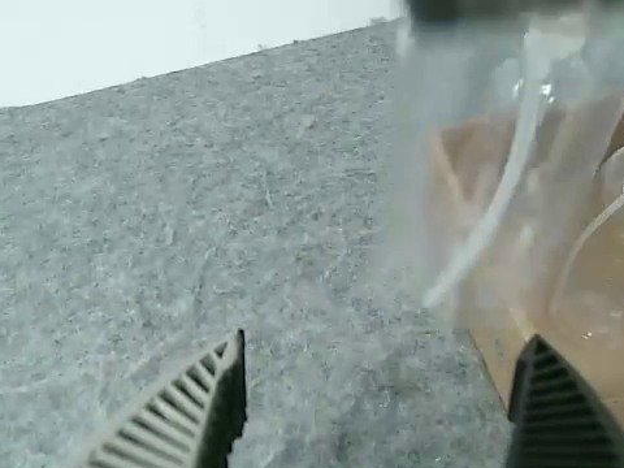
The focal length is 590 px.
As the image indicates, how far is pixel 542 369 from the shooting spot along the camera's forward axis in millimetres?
111

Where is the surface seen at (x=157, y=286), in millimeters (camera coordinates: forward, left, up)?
(319, 84, -29)

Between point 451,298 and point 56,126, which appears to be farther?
point 56,126

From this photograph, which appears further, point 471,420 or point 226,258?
point 226,258

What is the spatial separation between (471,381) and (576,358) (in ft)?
0.158

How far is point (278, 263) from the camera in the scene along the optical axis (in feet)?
1.054

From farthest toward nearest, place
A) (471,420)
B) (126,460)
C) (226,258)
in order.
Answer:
1. (226,258)
2. (471,420)
3. (126,460)

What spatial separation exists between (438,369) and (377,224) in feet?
0.326

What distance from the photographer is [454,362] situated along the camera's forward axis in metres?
0.266

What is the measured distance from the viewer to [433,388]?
0.258 m

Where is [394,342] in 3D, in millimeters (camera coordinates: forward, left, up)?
(276, -39, -51)

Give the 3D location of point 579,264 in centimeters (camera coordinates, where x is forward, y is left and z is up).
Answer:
(28.9, -13.1, -1.5)

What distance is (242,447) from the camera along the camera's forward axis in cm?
24.6

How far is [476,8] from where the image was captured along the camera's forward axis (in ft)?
0.273

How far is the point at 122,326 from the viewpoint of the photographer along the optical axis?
301mm

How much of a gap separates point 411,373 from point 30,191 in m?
0.281

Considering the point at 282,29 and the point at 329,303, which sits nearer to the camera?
the point at 329,303

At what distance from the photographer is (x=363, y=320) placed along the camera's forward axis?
0.943ft

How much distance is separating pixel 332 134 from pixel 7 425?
0.257 metres

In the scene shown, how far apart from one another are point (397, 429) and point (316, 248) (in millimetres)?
114

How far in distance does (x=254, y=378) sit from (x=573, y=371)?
18.3cm

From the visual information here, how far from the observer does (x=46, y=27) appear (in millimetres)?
440

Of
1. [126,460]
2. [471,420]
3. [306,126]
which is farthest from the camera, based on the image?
[306,126]
